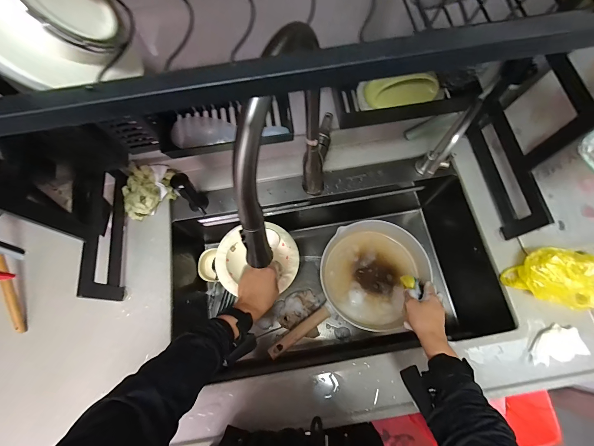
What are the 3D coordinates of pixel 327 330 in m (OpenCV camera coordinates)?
(0.085, 0.297, 0.783)

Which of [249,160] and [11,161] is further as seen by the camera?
[11,161]

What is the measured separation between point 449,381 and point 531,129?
0.496 m

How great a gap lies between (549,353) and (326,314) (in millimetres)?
443

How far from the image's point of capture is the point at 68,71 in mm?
154

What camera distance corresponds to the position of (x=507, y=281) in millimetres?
582

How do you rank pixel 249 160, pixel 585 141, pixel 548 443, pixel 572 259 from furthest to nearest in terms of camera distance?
pixel 548 443 → pixel 572 259 → pixel 585 141 → pixel 249 160

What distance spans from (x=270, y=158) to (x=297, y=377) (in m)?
0.589

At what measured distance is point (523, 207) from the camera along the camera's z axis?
55.6 cm

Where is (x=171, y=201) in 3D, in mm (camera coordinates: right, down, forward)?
(-309, -53, 694)

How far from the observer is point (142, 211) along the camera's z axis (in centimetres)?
64.6

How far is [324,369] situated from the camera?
0.555 m

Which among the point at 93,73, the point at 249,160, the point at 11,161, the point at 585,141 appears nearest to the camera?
the point at 93,73

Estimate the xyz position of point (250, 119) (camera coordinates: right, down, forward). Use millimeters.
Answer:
(-40, -88, 241)

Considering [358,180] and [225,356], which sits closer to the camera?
[225,356]

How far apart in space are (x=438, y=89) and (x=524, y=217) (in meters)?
0.321

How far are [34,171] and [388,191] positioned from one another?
0.713 metres

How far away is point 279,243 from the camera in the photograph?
0.746m

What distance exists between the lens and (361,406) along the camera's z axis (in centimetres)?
52.9

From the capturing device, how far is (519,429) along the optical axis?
25.73 inches

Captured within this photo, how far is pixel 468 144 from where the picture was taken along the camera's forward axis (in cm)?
68.2

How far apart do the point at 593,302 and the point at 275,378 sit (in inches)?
23.65

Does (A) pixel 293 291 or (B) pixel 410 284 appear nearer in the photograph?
(B) pixel 410 284
